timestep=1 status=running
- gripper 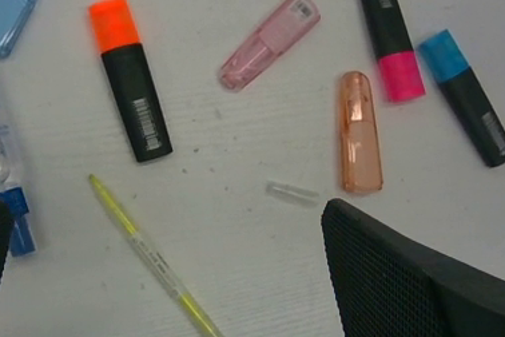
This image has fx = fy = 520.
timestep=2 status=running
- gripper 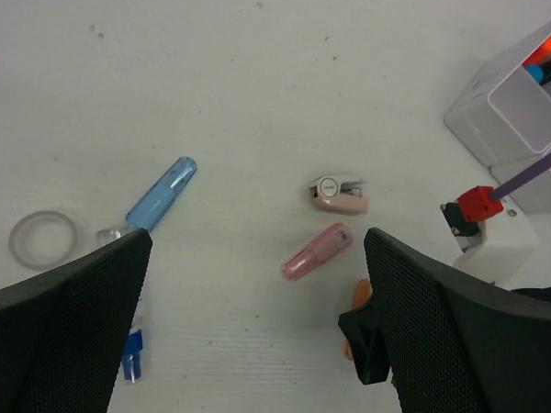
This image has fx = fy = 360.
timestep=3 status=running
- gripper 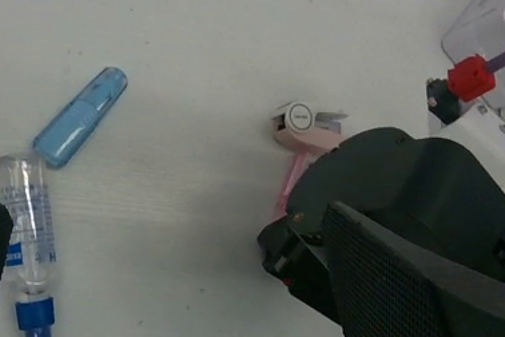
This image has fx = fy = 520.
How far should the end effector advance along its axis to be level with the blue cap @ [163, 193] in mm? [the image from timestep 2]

Roughly 145 millimetres

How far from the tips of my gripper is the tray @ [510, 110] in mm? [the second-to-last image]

Roughly 440 millimetres

